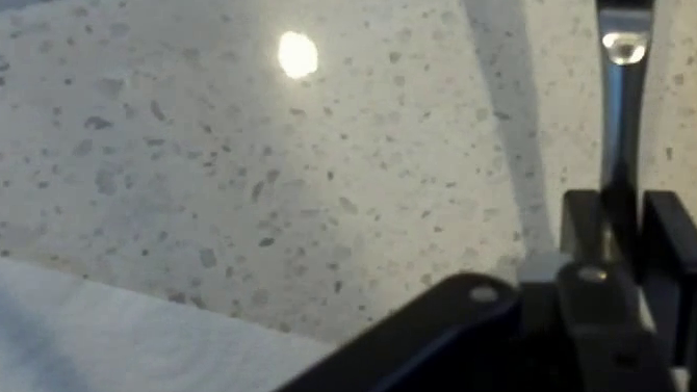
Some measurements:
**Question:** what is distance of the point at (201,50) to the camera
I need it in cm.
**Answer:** 18.5

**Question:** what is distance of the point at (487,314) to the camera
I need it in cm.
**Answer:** 11.4

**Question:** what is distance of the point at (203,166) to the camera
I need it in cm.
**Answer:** 18.1

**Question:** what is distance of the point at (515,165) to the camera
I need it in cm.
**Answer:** 19.5

